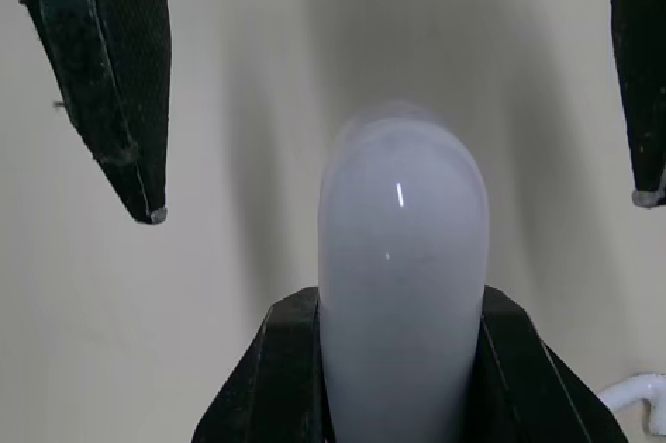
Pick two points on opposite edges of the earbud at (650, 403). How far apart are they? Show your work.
Physical size ≈ 1.6 cm
Endpoints: (646, 428), (656, 373)
Size in the image = sqrt((656 - 646)^2 + (428 - 373)^2) = 56 px
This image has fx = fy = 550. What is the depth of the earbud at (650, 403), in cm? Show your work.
Depth = focal length * physical size / size in the image = 550 * 1.6 / 56 = 15.7 cm
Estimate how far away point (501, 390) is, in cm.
6.4
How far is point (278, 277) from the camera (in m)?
0.159
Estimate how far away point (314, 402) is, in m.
0.064
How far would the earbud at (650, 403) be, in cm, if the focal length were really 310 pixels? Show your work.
Depth = focal length * physical size / size in the image = 310 * 1.6 / 56 = 8.9 cm
